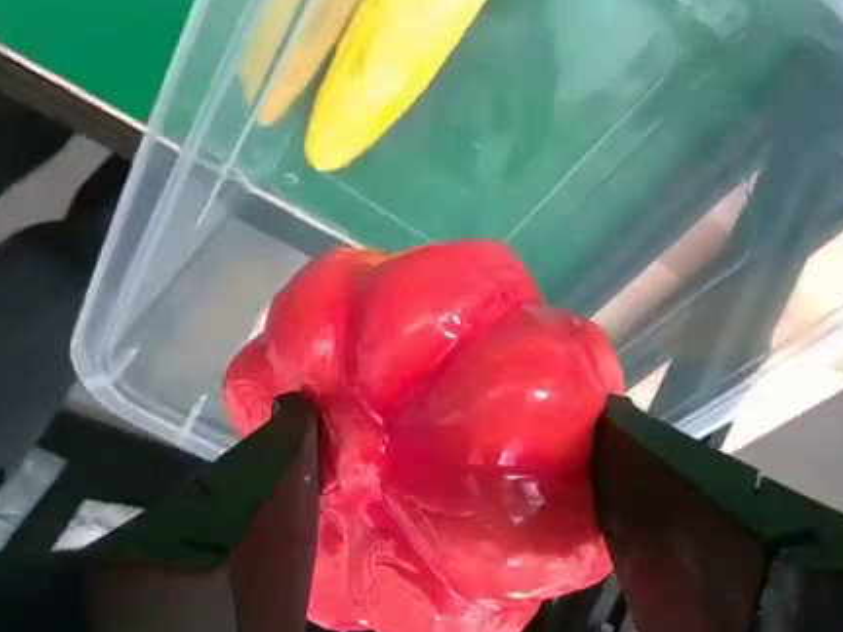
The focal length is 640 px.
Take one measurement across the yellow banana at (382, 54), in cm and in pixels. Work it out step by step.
True span: about 4.1 cm
Endpoints: (346, 30), (427, 84)
Span in the image = sqrt((427 - 346)^2 + (84 - 30)^2) = 97 px
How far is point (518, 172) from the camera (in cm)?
31.5
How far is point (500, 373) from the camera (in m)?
0.10
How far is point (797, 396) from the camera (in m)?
0.39
